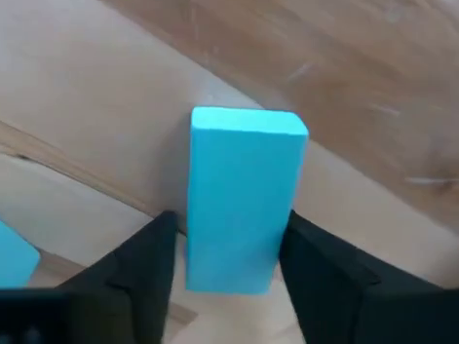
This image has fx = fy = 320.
[request] Give me the side offset to the teal bar, measured from the fingertips.
[reply] 0.1 cm to the right.
[request] How far does the teal bar lie from the point of view of this shot?
(1) 8.6 cm (2) 15.6 cm
[reply] (1) 8.6 cm
